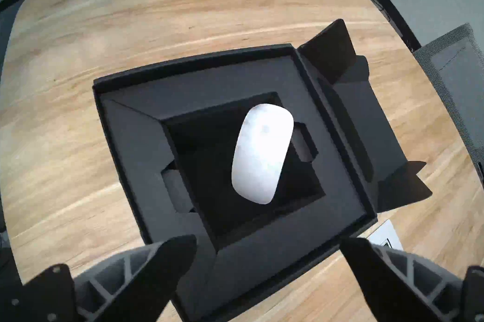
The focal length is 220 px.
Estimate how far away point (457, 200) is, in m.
0.57
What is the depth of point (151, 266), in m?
0.08
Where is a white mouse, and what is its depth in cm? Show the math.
Pixel: (267, 125)
Endpoints: (246, 198), (274, 105)
Size in pixels = sqrt((274 - 246)^2 + (198 - 105)^2) = 97 px
Actual size: about 10.9 cm
Distance = focal length * actual size / size in pixels = 220 * 10.9 / 97 = 24.7 cm
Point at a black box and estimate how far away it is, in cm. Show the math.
Pixel: (171, 116)
Endpoints: (202, 55), (313, 265)
Size in pixels = sqrt((313 - 202)^2 + (265 - 55)^2) = 238 px
Actual size: about 22.2 cm
Distance = focal length * actual size / size in pixels = 220 * 22.2 / 238 = 20.5 cm
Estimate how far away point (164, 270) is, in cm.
8.4
